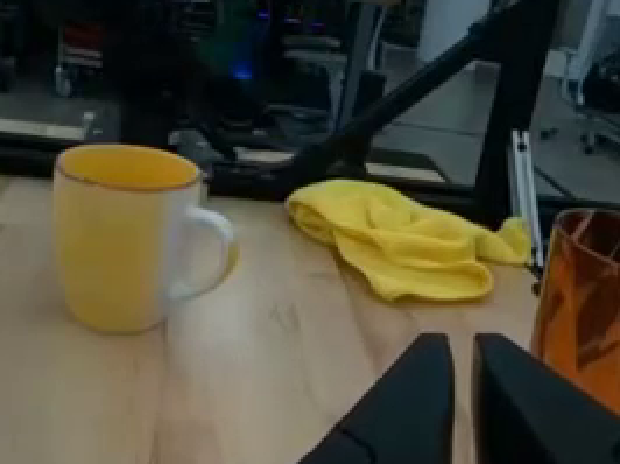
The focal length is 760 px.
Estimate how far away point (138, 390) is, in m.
0.430
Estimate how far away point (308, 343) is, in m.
0.516
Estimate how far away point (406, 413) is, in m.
0.078
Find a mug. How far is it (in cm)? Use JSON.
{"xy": [129, 213], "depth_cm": 43.6}
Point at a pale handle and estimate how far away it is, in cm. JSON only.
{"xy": [206, 218], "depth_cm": 46.7}
